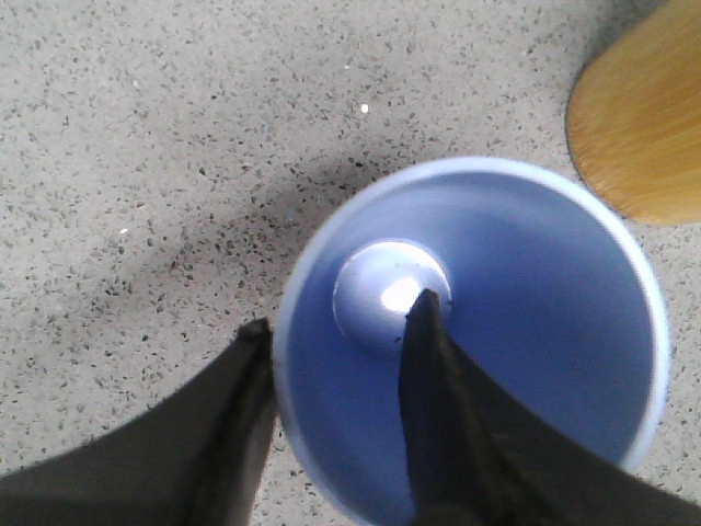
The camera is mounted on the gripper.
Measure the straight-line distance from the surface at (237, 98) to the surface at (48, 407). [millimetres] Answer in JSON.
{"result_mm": 133}
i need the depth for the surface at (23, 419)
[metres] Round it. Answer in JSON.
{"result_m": 0.19}
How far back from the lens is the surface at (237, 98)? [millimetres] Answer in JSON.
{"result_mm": 211}
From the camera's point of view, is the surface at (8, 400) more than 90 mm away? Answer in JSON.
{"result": true}
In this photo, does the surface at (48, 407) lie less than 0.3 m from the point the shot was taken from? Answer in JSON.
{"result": true}
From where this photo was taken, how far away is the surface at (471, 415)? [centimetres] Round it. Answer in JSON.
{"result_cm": 8}
